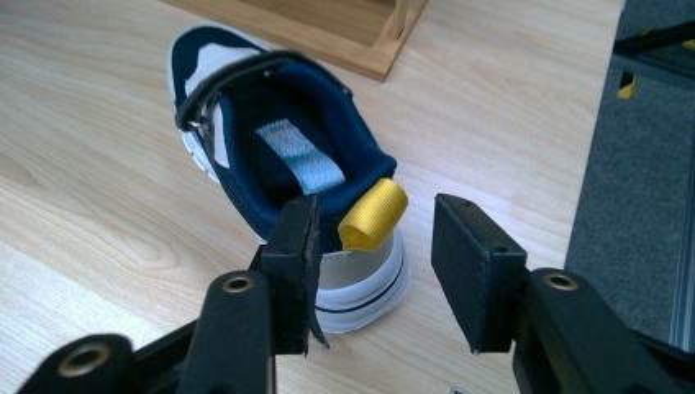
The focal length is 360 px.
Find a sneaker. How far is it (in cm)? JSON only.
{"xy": [281, 143], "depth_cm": 18.9}
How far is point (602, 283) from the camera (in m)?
0.847
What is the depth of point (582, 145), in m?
0.260
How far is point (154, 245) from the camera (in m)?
0.225
